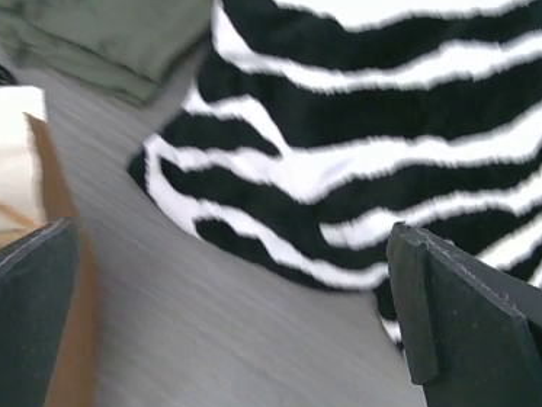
Q: What's the camera depth reading for the point at (239,202), in inches? Roughly is fine. Tell me briefly.
A: Somewhere near 21 in.
Q: How much is the distance from the point at (209,178) to the point at (0,295), in inches? Roughly is fine. Tell me briefly.
A: ~17 in
Q: How far is the point at (506,390) from where the picture was taken, in inches? Roughly is fine. Answer in a sentence.
A: I'd say 4 in.
